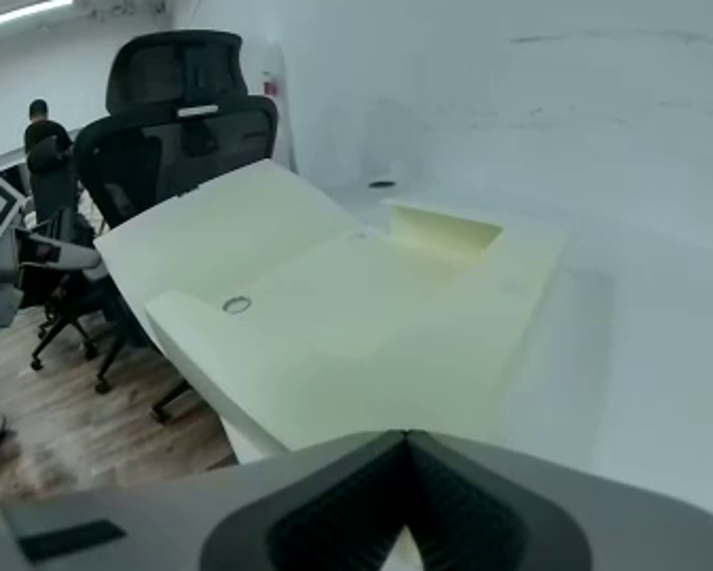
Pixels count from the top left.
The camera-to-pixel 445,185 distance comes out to seven hundred fourteen millimetres.
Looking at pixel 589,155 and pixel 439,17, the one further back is pixel 439,17.
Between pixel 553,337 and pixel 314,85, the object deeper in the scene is pixel 314,85.
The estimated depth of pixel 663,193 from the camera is three hundred forty-three millimetres.
